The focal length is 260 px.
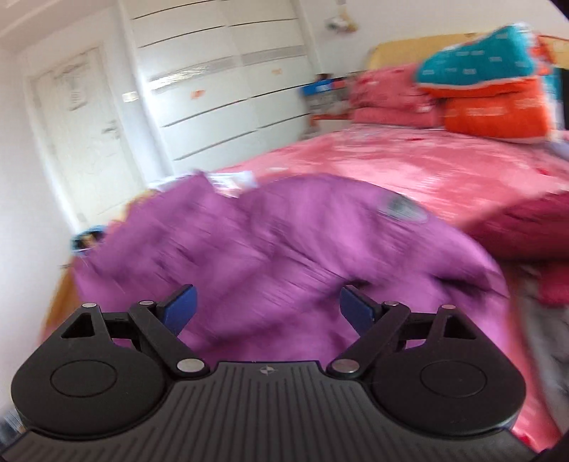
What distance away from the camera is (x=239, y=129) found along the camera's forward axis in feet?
6.637

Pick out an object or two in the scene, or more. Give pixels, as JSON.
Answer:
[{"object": "dark red garment", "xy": [526, 227]}, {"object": "jacket", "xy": [285, 231]}]

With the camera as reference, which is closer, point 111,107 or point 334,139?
point 334,139

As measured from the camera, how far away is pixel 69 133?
168.2 cm

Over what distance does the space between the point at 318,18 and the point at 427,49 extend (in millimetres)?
1135

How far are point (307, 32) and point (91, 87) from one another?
199.1 cm

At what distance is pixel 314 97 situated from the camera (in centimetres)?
203.5

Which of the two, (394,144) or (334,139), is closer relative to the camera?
(394,144)

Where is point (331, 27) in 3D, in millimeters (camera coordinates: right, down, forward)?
(432, -1741, 1704)

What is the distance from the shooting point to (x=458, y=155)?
2.126 ft

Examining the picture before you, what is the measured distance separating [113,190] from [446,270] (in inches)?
99.74

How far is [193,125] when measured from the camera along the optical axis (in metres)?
1.857

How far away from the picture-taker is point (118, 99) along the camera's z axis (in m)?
1.767

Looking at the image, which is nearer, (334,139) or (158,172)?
(334,139)

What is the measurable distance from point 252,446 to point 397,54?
1933mm

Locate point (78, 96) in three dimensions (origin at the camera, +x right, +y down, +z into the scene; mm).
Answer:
(-1770, -1217, 1592)

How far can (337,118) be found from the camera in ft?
6.044

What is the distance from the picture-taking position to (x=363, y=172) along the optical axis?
0.687 meters
